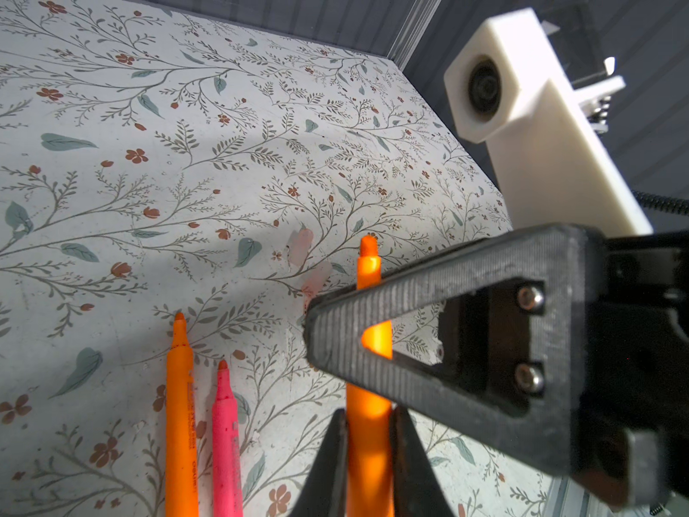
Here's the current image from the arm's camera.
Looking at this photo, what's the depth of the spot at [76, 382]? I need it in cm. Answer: ~18.4 centimeters
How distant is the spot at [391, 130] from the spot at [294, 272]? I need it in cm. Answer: ~35.4 centimeters
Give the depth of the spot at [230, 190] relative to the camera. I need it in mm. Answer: ~300 millimeters
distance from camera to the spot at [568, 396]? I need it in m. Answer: ~0.072 meters
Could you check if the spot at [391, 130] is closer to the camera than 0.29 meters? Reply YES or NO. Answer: NO
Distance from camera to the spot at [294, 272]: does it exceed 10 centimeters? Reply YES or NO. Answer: YES
